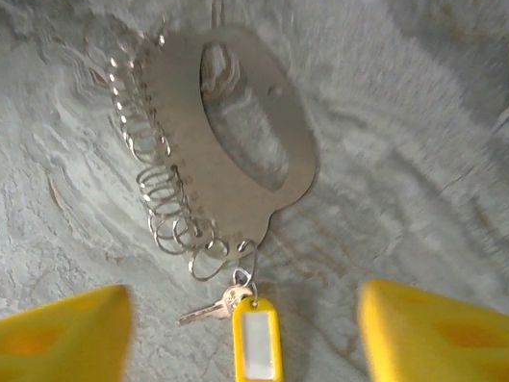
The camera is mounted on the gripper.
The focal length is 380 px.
Say the move that gets the fingers lined up with the key @ column 206, row 311. Measure in cm. left by 2.0 cm / down by 7.8 cm
